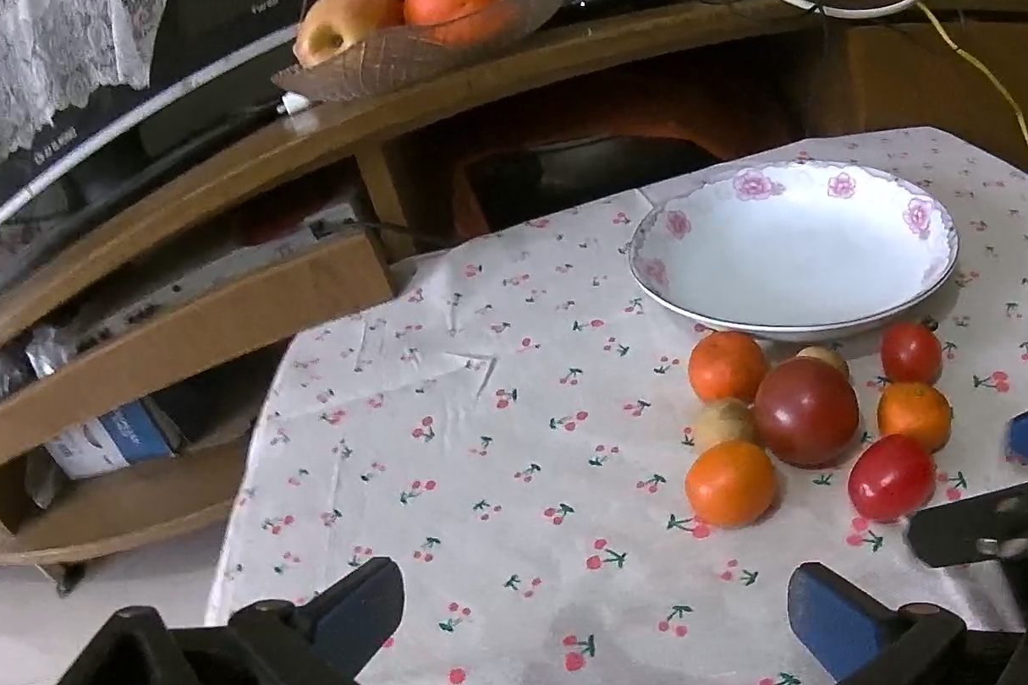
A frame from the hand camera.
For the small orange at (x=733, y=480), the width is 3.4 cm.
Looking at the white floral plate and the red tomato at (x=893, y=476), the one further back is the white floral plate.
